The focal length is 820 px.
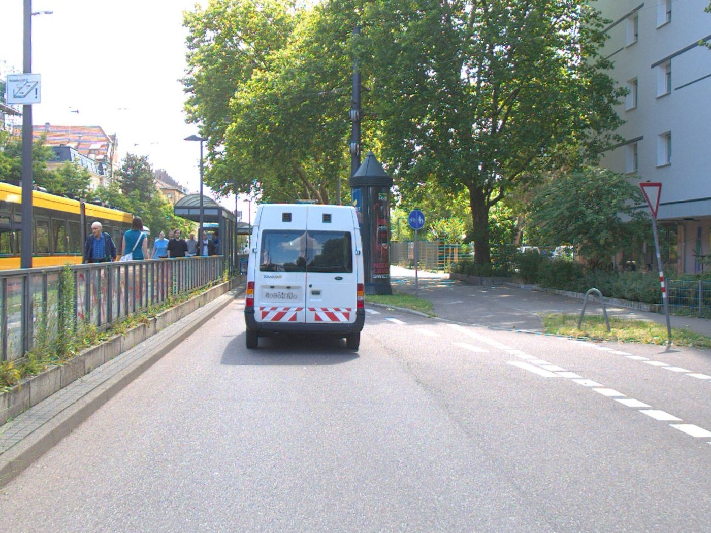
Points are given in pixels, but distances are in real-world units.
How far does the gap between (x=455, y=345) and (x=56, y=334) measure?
28.6ft

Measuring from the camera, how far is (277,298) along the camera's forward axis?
12597 mm

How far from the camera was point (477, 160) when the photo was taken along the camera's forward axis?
113ft

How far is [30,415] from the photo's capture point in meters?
7.12

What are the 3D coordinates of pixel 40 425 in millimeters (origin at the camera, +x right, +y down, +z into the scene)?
(-2618, 1262, 6786)

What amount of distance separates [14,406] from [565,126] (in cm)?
3206

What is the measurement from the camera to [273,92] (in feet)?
124

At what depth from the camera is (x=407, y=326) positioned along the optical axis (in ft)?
63.1

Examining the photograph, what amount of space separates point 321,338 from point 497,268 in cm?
2451

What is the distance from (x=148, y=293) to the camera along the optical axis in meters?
14.2

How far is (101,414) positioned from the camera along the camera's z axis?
7920mm

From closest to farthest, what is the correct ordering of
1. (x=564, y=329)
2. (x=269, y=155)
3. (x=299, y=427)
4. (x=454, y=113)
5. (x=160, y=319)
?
(x=299, y=427)
(x=160, y=319)
(x=564, y=329)
(x=454, y=113)
(x=269, y=155)

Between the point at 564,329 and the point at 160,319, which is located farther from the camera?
the point at 564,329

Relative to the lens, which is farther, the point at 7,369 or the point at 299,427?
the point at 299,427

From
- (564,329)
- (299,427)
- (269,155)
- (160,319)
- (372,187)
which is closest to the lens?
(299,427)

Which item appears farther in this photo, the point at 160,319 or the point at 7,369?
the point at 160,319

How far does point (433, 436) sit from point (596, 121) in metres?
28.1

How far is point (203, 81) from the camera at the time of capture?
47.1 m

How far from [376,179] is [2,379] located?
81.1ft

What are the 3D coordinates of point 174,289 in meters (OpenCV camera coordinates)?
(-3.86, 0.46, 17.37)

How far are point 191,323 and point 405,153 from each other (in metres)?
19.0

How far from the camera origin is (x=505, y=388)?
10.0 m

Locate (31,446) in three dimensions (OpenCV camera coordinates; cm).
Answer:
(-240, 127, 604)
